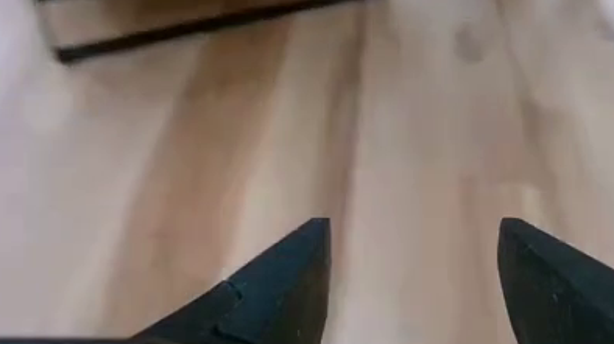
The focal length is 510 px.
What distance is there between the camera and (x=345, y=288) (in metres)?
0.190

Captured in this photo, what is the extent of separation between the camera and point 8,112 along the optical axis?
0.238 meters

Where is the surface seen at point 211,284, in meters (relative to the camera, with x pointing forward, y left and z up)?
(0.189, 0.033, -0.040)

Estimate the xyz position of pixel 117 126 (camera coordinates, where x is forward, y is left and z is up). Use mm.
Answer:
(237, 83, 20)

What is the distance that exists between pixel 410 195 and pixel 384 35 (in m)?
0.125

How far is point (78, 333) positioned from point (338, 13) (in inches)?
8.91

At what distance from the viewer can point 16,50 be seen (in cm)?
26.7

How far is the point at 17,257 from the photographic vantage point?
7.58 inches

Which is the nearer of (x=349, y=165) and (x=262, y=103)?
(x=349, y=165)

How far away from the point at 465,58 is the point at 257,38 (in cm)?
12.3

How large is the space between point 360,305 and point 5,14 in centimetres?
24.3

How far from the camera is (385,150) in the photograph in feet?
0.782

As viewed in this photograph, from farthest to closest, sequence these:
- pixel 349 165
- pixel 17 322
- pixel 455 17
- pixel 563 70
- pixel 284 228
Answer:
pixel 455 17 > pixel 563 70 > pixel 349 165 > pixel 284 228 > pixel 17 322

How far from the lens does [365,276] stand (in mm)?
194

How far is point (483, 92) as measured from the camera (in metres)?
0.273

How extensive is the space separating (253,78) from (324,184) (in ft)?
0.255

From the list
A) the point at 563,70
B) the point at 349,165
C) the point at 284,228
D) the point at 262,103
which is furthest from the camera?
the point at 563,70

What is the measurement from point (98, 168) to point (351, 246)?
0.357 feet

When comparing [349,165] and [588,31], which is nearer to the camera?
[349,165]

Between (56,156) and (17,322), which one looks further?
(56,156)

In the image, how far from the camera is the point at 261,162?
0.750 ft

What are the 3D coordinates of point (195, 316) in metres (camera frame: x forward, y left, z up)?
(0.067, 0.014, -0.018)

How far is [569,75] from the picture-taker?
0.291 metres
